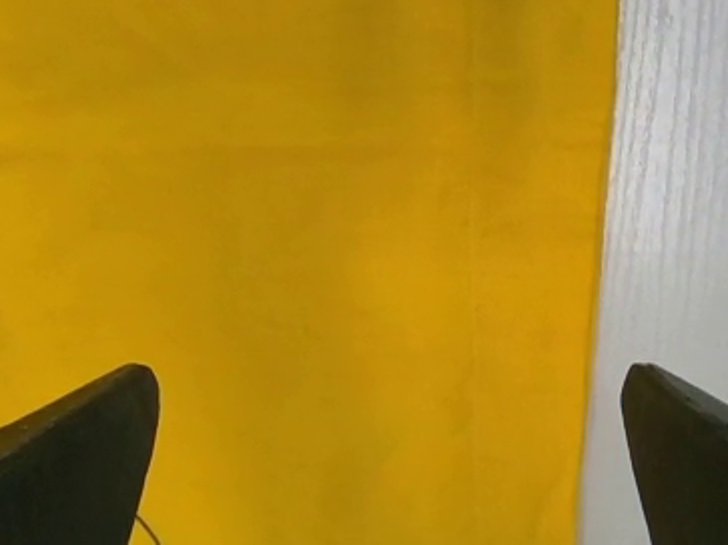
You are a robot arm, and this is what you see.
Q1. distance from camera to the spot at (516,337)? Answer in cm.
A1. 28.3 cm.

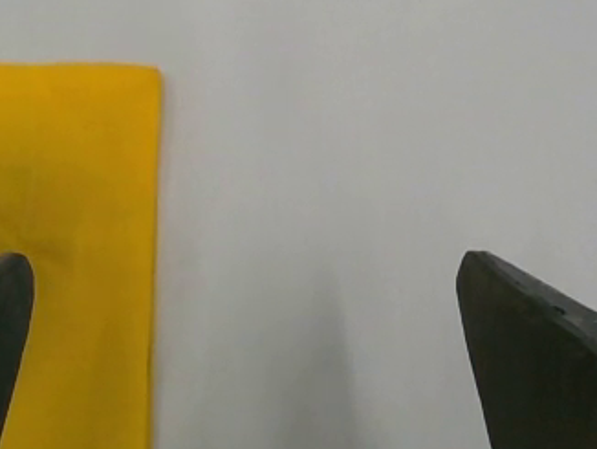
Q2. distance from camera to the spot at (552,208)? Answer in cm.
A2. 25.6 cm.

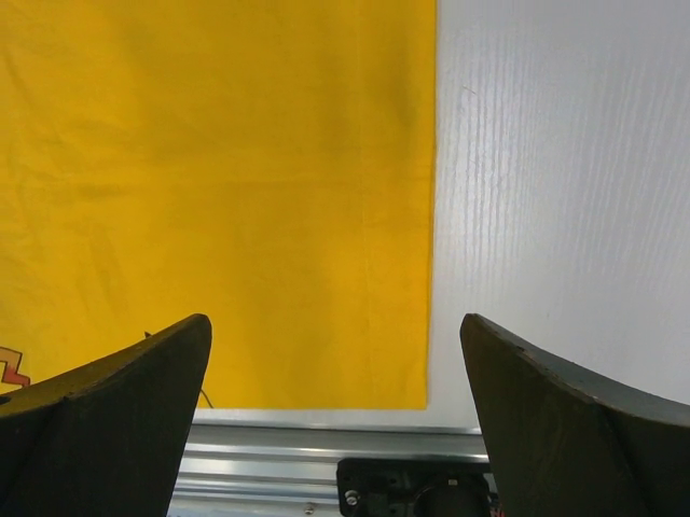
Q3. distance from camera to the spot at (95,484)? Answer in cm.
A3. 8.0 cm.

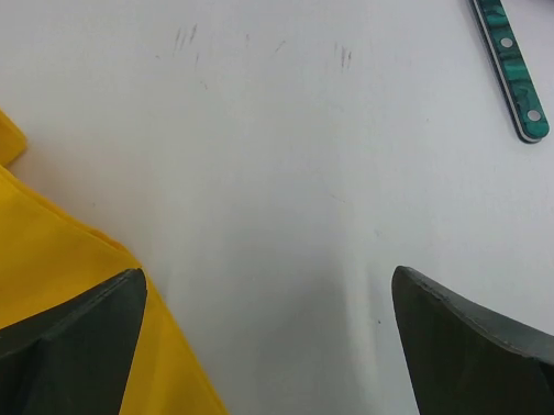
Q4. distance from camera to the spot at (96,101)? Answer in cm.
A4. 23.2 cm.

